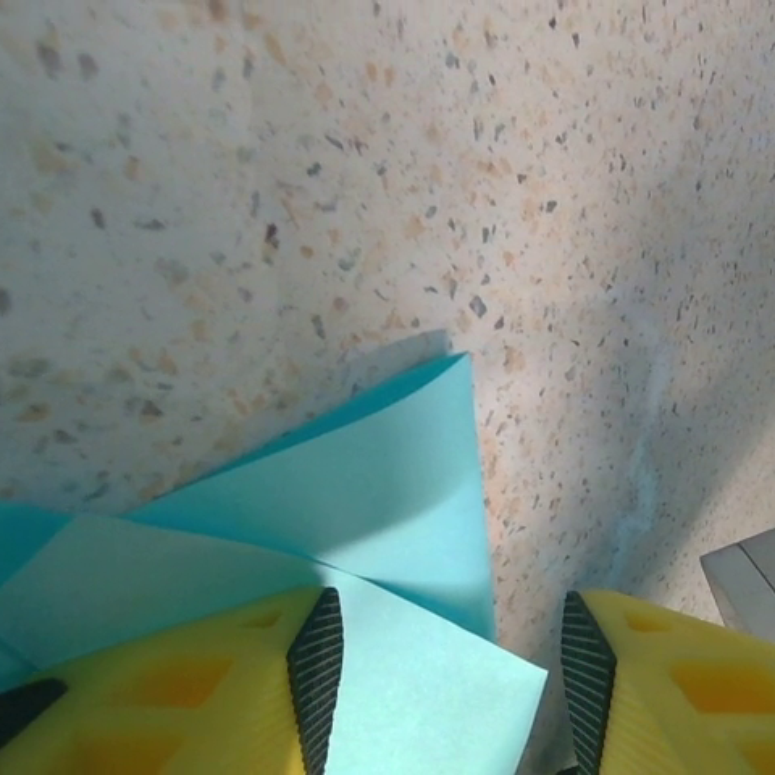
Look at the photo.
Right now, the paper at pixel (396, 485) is 2 cm from the gripper tips.
